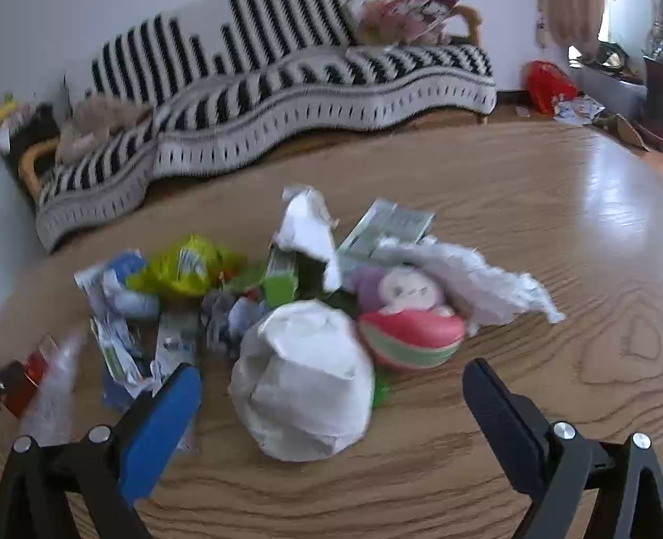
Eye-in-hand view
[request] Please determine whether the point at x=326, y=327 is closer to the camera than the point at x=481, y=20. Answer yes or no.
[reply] Yes.
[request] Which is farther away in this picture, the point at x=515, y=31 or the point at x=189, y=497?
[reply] The point at x=515, y=31 is farther.
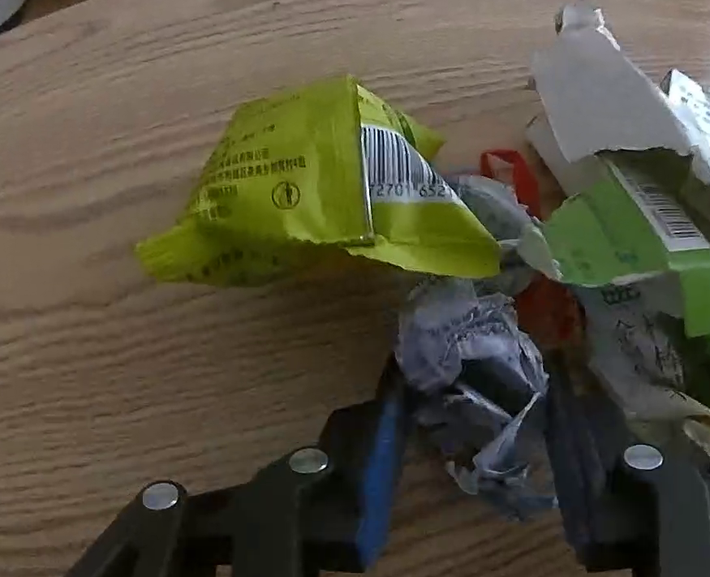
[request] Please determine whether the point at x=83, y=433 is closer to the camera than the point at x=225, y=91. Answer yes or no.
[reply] Yes.
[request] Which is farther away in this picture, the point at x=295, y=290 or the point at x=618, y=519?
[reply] The point at x=295, y=290 is farther.
